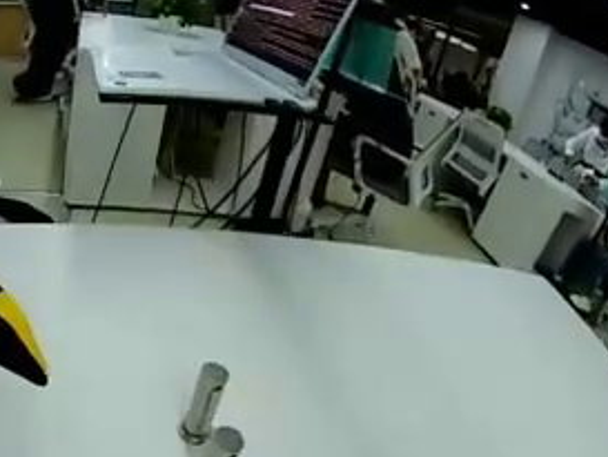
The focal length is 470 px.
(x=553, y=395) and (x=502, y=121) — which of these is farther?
(x=502, y=121)

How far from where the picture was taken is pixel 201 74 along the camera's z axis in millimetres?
603

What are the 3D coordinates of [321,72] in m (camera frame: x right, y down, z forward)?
(0.031, -0.192, 0.565)

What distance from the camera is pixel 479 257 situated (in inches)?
132.61

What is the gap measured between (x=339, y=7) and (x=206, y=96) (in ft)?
0.674

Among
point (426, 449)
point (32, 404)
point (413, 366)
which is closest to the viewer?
point (32, 404)

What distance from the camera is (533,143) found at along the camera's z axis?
5265 mm

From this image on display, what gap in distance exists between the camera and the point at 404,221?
3.248m

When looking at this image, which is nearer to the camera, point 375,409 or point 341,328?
point 375,409

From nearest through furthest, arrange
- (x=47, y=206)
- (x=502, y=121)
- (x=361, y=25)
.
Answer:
1. (x=361, y=25)
2. (x=47, y=206)
3. (x=502, y=121)

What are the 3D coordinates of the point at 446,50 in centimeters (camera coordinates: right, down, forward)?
(186.8, -226.5, 545.6)

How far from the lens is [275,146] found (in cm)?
81.5

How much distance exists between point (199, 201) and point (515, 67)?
4839mm

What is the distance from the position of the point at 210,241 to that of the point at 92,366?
254mm

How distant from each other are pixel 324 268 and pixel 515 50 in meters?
5.939

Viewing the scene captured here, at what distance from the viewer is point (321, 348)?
1.513 feet

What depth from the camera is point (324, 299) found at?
540 millimetres

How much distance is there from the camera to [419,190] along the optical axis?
2.233 metres

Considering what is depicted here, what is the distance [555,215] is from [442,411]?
3304mm

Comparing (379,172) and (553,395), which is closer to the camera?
(553,395)

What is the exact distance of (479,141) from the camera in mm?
3508

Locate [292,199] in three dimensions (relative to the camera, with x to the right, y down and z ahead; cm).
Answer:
(-4.4, -12.4, 204.8)

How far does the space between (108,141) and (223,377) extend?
189.6cm
